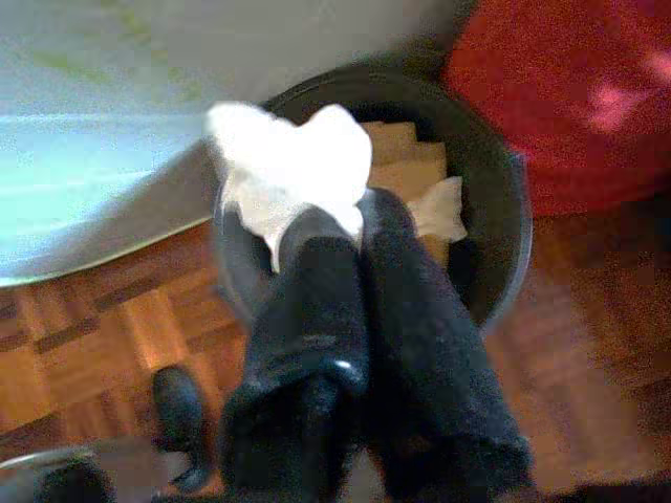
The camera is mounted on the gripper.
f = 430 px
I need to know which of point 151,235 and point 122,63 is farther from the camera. point 151,235
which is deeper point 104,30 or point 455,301 point 104,30
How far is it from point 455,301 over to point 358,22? roughly 34 cm
